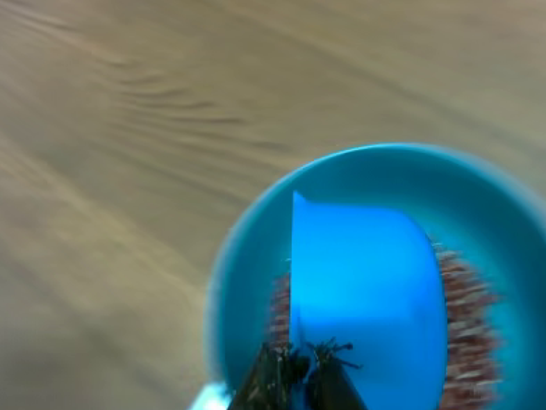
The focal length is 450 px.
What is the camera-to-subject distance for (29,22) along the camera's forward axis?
47.1 cm

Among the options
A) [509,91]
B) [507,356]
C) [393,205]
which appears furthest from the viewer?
[509,91]

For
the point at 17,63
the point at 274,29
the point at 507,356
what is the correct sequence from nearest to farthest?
the point at 507,356
the point at 274,29
the point at 17,63

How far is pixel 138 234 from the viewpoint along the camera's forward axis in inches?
14.04

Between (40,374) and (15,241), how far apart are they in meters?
0.11

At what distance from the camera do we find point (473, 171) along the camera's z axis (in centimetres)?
21.1

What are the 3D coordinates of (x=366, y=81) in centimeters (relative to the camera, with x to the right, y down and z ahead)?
(7.6, -10.0, 36.1)

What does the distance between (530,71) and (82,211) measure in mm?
370

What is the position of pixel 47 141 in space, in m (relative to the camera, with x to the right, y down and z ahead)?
(-0.195, -0.056, 0.410)

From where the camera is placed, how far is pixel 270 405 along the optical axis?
0.223 feet

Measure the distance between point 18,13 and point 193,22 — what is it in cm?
19.5

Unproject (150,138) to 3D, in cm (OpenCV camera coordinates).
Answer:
(-10.1, -5.6, 38.7)

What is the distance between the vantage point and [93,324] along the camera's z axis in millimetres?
338

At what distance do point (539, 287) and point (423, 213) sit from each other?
7.4 cm

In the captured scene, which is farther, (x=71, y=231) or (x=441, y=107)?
(x=71, y=231)

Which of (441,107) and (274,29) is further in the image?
(274,29)

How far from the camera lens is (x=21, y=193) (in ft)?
1.30

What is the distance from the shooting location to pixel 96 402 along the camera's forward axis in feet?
1.04

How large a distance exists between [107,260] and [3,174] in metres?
0.14

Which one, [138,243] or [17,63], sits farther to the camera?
[17,63]

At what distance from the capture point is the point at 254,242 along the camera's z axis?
0.784ft

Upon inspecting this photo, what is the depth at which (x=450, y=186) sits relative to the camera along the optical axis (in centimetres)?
23.2
